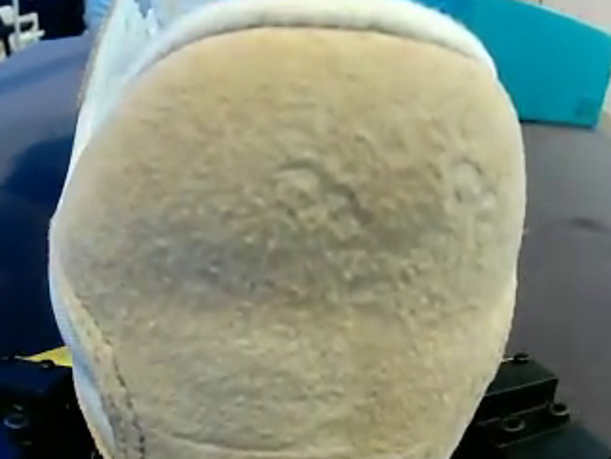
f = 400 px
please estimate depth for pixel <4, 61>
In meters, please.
Roughly 0.531 m.
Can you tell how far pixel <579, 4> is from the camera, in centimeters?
Roughly 380.2 cm.
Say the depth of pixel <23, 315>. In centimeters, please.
Roughly 13.3 cm.
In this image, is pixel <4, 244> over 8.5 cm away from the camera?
Yes.
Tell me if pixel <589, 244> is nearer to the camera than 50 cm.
Yes.
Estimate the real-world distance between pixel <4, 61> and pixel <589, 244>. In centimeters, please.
Roughly 85.7 cm.
